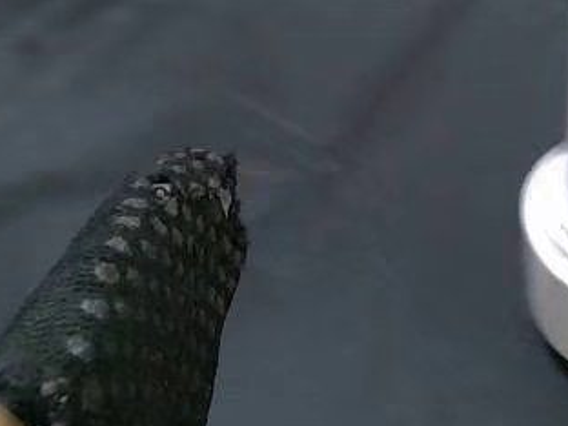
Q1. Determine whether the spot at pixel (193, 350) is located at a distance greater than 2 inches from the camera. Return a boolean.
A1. true

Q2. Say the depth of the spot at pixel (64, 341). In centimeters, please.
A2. 6.8 centimeters

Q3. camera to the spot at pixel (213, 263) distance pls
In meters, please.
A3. 0.092 meters

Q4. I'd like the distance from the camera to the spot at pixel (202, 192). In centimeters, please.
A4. 9.5 centimeters

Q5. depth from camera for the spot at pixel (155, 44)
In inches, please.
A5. 11.9 inches

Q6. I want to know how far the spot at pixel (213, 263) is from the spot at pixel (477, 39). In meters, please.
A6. 0.230 meters

